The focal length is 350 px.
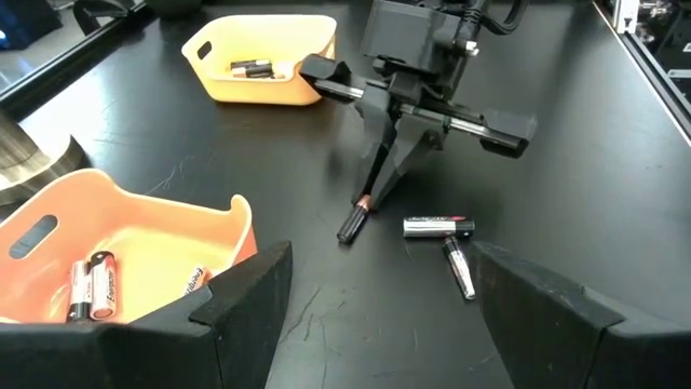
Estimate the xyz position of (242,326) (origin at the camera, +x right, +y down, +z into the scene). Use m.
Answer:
(-0.021, 0.025, 0.070)

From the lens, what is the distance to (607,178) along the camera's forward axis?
0.297 meters

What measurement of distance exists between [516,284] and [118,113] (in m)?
0.481

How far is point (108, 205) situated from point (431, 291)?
0.814 feet

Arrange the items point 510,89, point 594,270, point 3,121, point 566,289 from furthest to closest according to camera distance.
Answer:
point 510,89, point 3,121, point 594,270, point 566,289

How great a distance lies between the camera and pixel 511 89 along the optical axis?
40.3cm

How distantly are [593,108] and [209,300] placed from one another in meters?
0.432

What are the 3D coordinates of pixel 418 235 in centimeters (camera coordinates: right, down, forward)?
(5.2, 2.6, 26.0)

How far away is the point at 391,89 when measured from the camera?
0.263 meters

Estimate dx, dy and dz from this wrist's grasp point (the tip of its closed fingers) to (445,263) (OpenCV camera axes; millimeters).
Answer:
(59, 26, 141)

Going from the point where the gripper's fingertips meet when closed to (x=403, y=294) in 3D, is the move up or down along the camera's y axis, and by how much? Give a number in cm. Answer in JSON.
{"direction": "down", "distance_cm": 4.5}

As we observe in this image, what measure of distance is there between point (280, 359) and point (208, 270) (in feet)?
0.281

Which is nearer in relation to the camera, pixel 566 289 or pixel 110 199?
pixel 566 289

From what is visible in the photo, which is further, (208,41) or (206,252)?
(208,41)

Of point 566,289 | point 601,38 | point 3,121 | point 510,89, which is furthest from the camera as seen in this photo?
point 601,38

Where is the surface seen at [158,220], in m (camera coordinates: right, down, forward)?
(-0.146, 0.016, 0.267)

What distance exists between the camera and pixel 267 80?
372 mm

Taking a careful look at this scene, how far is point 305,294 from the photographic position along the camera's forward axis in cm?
24.0

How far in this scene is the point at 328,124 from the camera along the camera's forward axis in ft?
1.230

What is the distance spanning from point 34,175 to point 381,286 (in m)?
0.335

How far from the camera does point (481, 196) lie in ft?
0.960

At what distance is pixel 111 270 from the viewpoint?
0.249 meters

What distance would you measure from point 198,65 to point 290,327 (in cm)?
31.0

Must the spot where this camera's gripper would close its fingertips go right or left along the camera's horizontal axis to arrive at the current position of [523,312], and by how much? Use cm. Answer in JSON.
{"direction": "right", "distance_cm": 2.9}

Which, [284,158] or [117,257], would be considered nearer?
[117,257]

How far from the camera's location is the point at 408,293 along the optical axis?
236mm

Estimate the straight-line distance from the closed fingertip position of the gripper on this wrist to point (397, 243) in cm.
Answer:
15.8
